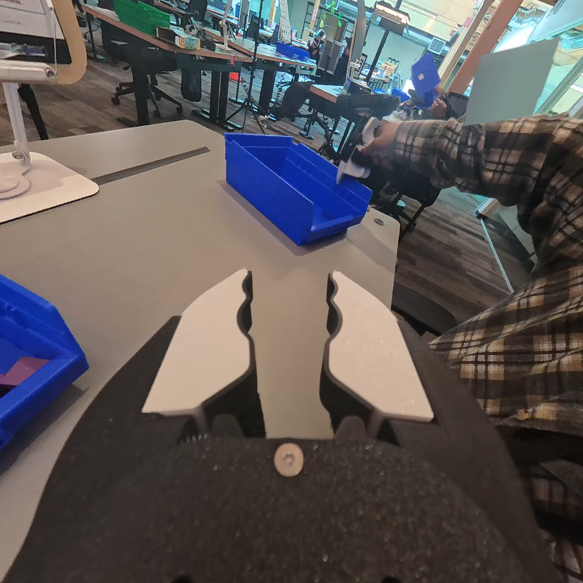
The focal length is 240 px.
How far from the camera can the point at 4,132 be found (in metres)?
1.669

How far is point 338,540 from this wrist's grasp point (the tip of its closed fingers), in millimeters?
116

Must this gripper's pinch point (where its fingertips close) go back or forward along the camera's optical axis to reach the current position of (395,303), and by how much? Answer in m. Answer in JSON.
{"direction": "forward", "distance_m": 0.399}

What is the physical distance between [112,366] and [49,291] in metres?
0.131

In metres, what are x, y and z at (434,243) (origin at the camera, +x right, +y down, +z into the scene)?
(1.497, -0.504, 2.562)

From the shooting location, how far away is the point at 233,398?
0.224 feet

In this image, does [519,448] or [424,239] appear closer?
[519,448]

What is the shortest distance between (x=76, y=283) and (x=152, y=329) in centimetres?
11.5

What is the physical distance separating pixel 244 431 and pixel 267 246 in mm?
321

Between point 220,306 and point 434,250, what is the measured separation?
279.5 cm

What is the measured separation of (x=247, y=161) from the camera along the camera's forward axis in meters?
0.495

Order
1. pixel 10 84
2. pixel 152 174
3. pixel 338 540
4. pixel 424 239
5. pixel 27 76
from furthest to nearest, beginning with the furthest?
pixel 424 239 → pixel 152 174 → pixel 10 84 → pixel 27 76 → pixel 338 540

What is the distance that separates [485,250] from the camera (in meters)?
2.843

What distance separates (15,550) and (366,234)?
0.679m

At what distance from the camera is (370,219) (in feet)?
2.307

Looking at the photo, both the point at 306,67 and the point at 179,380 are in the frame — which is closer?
the point at 179,380

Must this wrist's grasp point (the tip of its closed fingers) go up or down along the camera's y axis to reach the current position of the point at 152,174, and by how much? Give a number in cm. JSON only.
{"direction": "up", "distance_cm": 23.9}

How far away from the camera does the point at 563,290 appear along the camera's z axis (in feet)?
0.982

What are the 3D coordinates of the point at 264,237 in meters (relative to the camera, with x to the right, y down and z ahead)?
(-0.053, -0.108, 0.490)

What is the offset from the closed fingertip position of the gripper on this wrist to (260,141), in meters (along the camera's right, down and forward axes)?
(-0.071, -0.343, 0.434)

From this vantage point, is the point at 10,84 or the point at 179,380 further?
the point at 10,84

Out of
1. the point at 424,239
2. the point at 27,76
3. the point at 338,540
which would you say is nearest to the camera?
the point at 338,540

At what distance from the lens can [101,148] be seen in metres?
0.527

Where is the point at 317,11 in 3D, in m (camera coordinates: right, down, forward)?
(0.503, -5.485, 4.800)

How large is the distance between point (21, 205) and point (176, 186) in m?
0.240

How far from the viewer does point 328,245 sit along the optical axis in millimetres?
539

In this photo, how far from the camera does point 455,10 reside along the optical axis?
4311 mm
